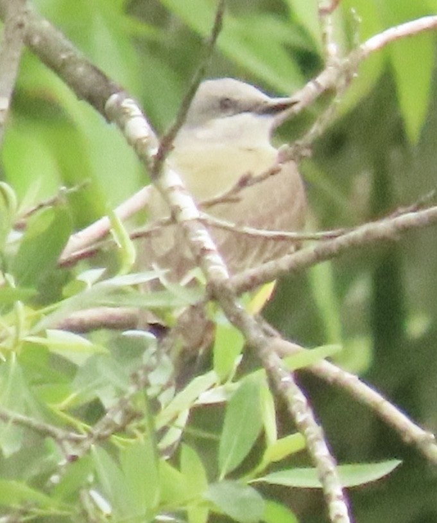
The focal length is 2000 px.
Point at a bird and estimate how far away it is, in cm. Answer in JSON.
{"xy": [218, 168], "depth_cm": 75.2}
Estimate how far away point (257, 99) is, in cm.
76.2
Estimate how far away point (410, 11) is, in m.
0.617
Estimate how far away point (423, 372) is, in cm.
77.1
